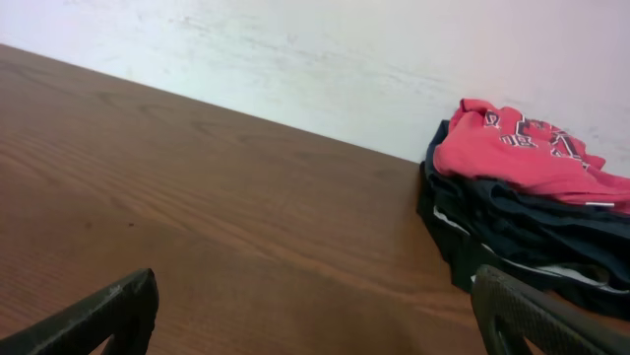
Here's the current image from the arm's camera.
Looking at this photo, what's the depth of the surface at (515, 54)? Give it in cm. 49 centimetres
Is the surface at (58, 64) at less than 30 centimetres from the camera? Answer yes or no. No
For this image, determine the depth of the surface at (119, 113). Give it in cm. 54 centimetres
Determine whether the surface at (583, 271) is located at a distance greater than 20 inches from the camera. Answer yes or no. No
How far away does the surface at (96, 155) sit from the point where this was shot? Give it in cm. 43 centimetres
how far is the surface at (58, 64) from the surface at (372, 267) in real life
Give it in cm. 78 centimetres
